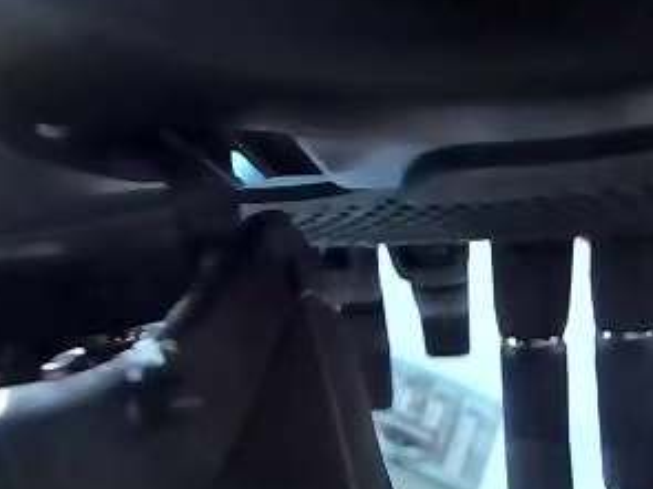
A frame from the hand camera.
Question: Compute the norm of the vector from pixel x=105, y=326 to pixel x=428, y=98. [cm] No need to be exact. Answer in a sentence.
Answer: A string stretched from pixel x=105, y=326 to pixel x=428, y=98 would measure 4 cm.

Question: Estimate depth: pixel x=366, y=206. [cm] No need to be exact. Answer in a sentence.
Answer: From the lens, pixel x=366, y=206 is about 9 cm away.

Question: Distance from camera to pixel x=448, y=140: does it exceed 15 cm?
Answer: Nope

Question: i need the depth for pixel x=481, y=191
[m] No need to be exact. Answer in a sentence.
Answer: From the lens, pixel x=481, y=191 is about 0.08 m away.

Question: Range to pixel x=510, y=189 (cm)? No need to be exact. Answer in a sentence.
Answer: In this image, the depth of pixel x=510, y=189 is roughly 7 cm.

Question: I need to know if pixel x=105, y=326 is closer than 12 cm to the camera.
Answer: Yep

